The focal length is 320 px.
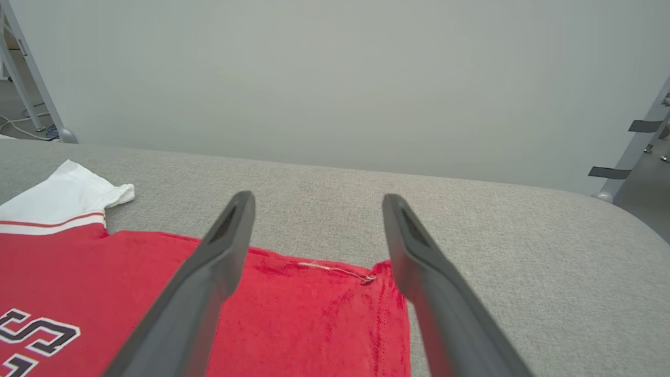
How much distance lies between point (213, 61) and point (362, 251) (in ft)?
1.561

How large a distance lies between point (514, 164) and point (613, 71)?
20.2 centimetres

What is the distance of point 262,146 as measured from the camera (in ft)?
2.196

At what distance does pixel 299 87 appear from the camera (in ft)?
1.911

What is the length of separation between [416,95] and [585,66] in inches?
9.92

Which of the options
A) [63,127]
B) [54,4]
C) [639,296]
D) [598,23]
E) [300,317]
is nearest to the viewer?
[300,317]

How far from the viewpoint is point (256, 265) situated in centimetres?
26.7

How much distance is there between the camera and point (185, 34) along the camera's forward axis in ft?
1.797

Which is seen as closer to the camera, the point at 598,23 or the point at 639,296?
the point at 639,296

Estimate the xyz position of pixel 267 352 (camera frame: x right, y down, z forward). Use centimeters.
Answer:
(-4.5, 10.9, 21.5)

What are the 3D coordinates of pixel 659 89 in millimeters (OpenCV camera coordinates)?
(503, -153, 512)

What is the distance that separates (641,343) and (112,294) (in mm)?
400

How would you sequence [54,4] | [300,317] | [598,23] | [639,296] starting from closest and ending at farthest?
[300,317]
[639,296]
[598,23]
[54,4]

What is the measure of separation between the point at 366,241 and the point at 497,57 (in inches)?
15.69

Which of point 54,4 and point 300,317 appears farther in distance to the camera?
point 54,4

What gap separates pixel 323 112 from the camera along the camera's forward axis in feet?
1.987

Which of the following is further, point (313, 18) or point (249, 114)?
point (249, 114)

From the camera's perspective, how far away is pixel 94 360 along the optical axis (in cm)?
20.0

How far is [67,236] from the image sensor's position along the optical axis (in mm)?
276

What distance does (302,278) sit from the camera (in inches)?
10.27

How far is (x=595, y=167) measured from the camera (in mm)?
604

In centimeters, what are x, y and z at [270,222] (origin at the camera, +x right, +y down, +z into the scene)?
(-6.5, 3.4, 31.9)

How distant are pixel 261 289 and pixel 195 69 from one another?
0.502 meters
